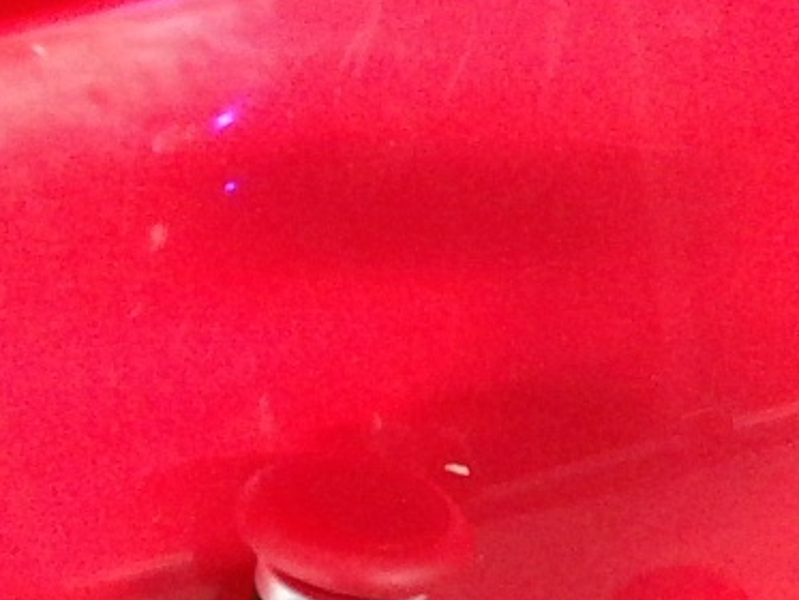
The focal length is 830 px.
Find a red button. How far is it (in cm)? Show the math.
Position in the image: (352, 528)
Edges: (240, 529), (468, 529)
Apparent span = 468 - 240 = 228 px
Actual span ~ 4.0 cm
Distance = focal length * actual span / apparent span = 830 * 4.0 / 228 = 14.6 cm
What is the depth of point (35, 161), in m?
0.14
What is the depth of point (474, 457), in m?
0.17
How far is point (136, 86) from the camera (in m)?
0.14
